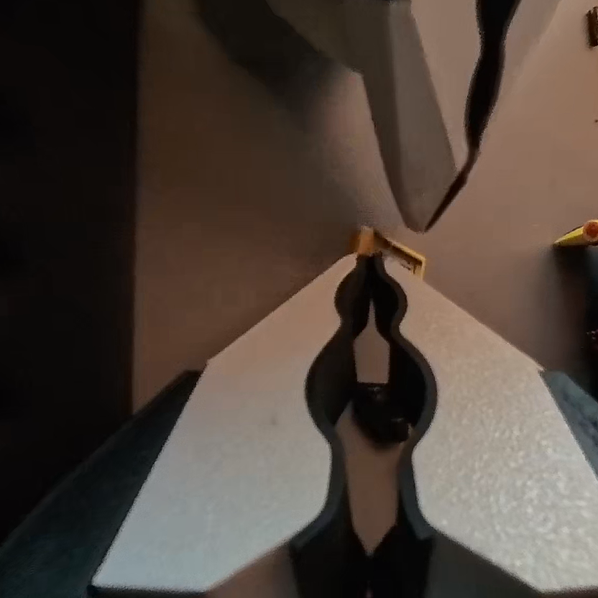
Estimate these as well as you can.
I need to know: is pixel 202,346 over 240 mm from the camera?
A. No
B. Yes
A.

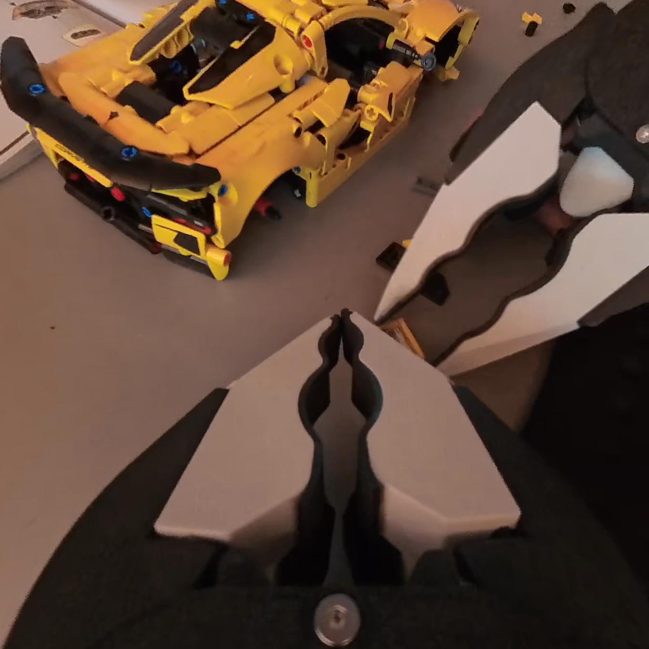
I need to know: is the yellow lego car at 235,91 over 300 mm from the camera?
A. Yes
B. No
B.

